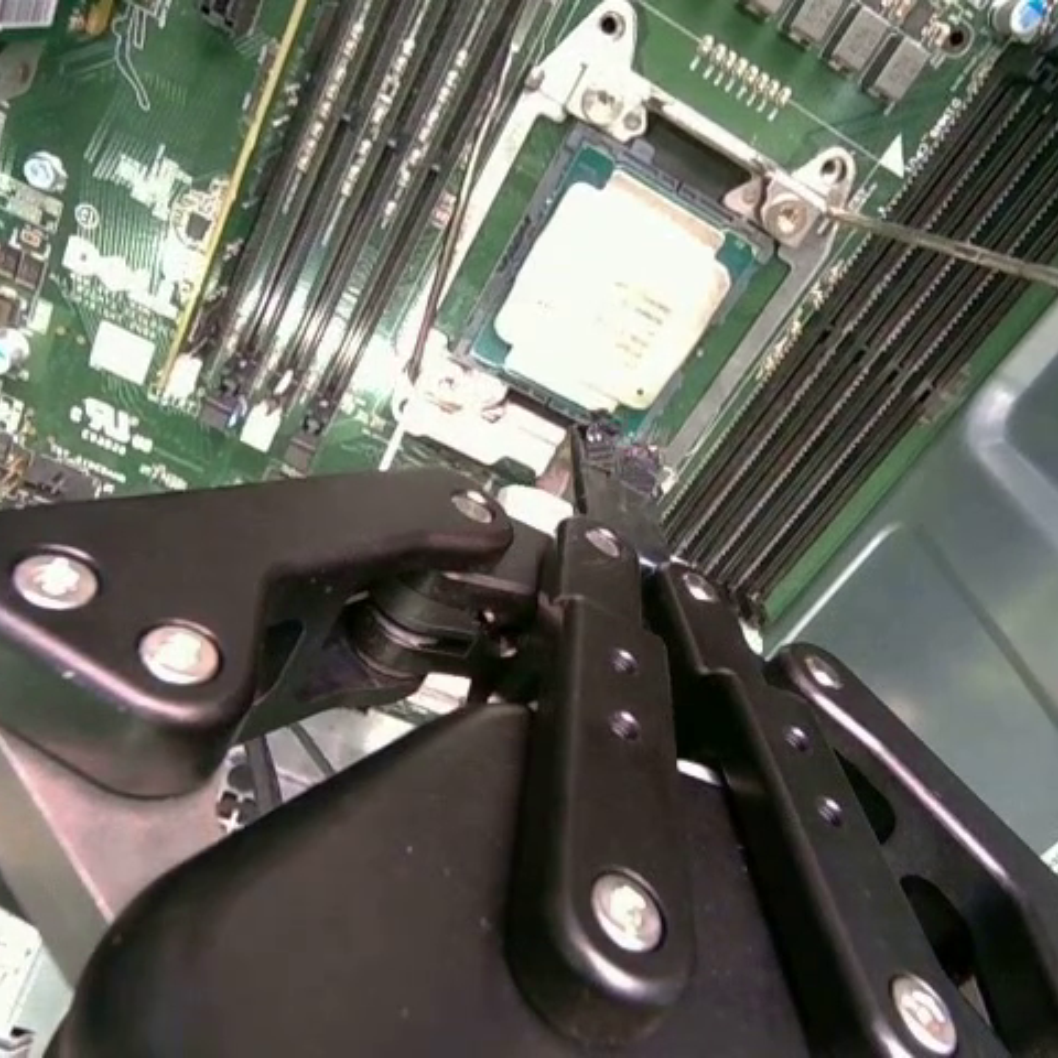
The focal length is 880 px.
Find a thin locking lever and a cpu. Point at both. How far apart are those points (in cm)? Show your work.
Thin locking lever: pixel (933, 241), depth ≈ 15.0 cm
Cpu: pixel (624, 289), depth ≈ 19.2 cm
Offset in the image plane ≈ 4.9 cm
Depth offset = 19.2 − 15.0 = 4.2 cm
Straight-line distance = √(offset in the image plane² + depth offset²) = √(4.9² + 4.2²) = 6.5 cm
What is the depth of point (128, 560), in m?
0.077
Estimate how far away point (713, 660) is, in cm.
11.2
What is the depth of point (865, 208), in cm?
19.0
